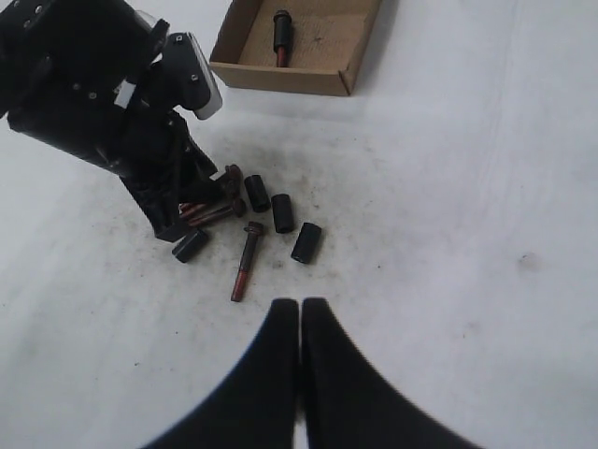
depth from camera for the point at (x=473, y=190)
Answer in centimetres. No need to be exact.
38 centimetres.
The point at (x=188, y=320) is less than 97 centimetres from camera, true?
Yes.
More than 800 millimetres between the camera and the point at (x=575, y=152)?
No.
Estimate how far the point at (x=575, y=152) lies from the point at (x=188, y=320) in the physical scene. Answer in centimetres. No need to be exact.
36 centimetres.
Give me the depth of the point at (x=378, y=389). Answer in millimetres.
76 millimetres.
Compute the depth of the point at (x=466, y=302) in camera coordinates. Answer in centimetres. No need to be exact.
35 centimetres.
